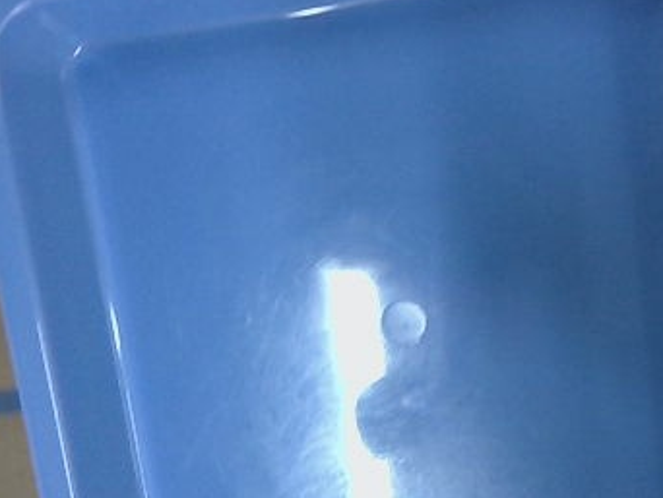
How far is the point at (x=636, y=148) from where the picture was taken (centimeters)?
~29.7 centimeters
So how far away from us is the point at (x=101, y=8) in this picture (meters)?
~0.309 meters
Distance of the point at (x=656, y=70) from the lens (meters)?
~0.294 meters
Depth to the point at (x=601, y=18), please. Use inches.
~11.7 inches
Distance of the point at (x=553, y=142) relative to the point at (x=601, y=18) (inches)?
~1.7 inches
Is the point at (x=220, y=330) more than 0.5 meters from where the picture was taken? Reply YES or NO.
NO
